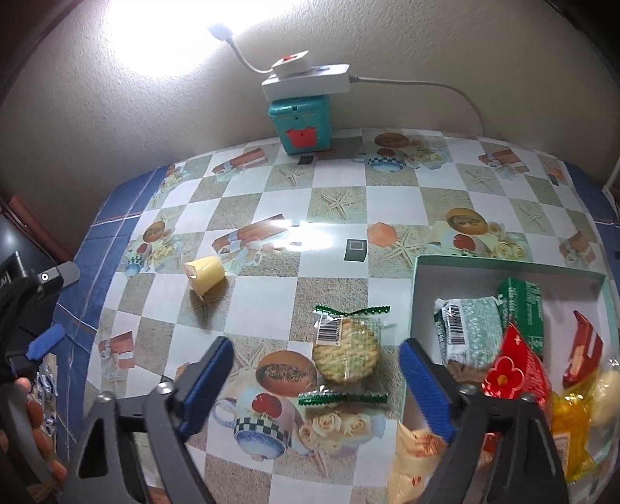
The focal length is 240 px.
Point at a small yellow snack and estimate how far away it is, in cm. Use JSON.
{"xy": [352, 361], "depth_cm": 16.1}
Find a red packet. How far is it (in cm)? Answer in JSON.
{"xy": [502, 382], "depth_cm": 10.2}
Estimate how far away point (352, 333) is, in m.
0.170
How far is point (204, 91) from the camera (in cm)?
27.7
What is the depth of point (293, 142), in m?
0.303
